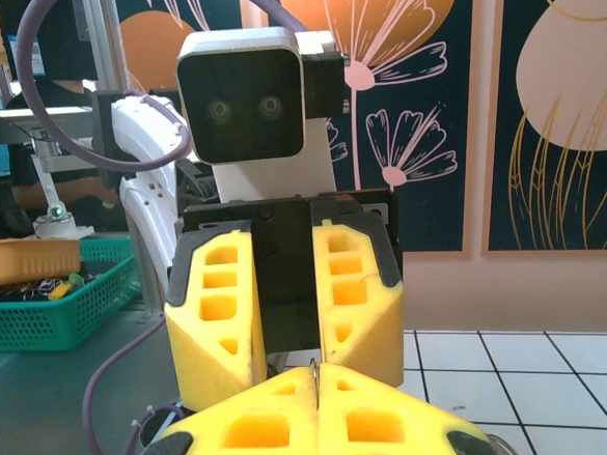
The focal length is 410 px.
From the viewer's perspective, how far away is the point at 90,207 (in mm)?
1324

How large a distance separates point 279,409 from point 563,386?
582mm

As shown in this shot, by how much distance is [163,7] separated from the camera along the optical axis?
668mm

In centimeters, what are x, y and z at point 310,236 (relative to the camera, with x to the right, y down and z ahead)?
(0.3, 0.4, 17.0)

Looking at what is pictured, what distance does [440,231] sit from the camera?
2.282ft

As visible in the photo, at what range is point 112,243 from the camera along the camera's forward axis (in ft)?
3.05

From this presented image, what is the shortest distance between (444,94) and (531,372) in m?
0.42

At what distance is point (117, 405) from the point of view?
54.2 centimetres

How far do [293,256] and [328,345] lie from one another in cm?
7.2

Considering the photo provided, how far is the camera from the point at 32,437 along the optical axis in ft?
1.62

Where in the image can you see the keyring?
(314, 372)

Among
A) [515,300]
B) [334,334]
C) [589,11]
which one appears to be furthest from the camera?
[515,300]

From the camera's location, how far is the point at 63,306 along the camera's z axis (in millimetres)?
636

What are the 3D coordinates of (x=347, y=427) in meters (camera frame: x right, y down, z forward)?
(0.007, 0.032, 0.065)

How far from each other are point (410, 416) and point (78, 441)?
55.6 centimetres

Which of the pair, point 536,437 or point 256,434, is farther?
point 536,437

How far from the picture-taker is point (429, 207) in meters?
0.69

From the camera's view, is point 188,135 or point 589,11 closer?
point 188,135
